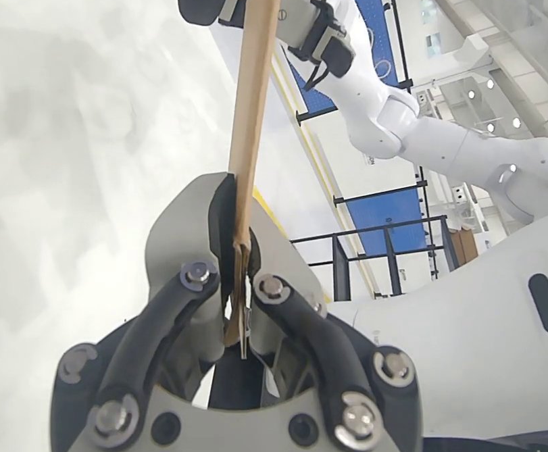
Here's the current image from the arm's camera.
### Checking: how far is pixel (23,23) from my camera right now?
Roughly 24.1 cm from the viewpoint.

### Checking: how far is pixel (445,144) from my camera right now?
Roughly 54.2 cm from the viewpoint.

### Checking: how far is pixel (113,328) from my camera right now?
Roughly 29.8 cm from the viewpoint.

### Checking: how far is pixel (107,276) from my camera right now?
Roughly 30.0 cm from the viewpoint.

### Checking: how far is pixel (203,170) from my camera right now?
Roughly 51.0 cm from the viewpoint.

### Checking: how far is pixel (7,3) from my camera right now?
Roughly 22.8 cm from the viewpoint.

